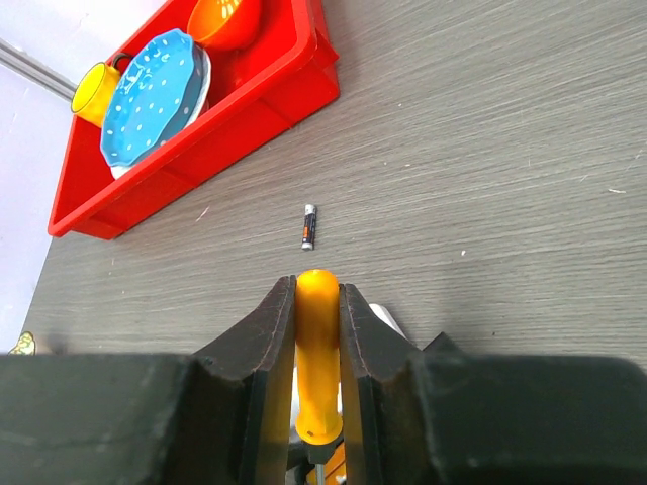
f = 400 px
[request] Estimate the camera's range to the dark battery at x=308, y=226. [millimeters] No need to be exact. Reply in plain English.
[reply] Looking through the camera, the dark battery at x=308, y=226 is about 351 mm away.
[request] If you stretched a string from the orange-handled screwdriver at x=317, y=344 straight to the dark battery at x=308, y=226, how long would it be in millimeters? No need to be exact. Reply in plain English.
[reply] The estimated distance from the dark battery at x=308, y=226 to the orange-handled screwdriver at x=317, y=344 is 222 mm.
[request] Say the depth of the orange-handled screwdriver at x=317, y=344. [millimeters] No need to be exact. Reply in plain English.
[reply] The orange-handled screwdriver at x=317, y=344 appears at a camera distance of 135 mm.
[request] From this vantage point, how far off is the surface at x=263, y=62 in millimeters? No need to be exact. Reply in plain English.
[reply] Looking through the camera, the surface at x=263, y=62 is about 491 mm away.
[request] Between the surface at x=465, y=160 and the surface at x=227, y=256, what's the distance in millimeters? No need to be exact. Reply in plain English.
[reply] Straight-line distance, the surface at x=465, y=160 to the surface at x=227, y=256: 249 mm.
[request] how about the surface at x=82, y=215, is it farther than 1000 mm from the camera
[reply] no
